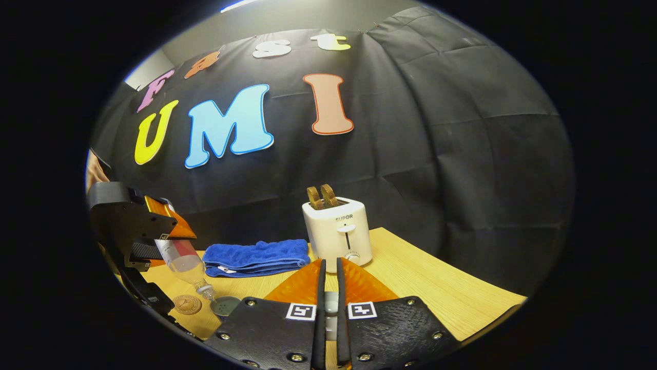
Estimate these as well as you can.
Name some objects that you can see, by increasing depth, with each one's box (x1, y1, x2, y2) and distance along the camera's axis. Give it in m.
1. white toaster: [302, 197, 372, 273]; 0.292 m
2. blue towel: [202, 239, 310, 278]; 0.361 m
3. colorful letter cutout: [185, 84, 274, 169]; 0.447 m
4. colorful letter cutout: [303, 73, 354, 135]; 0.526 m

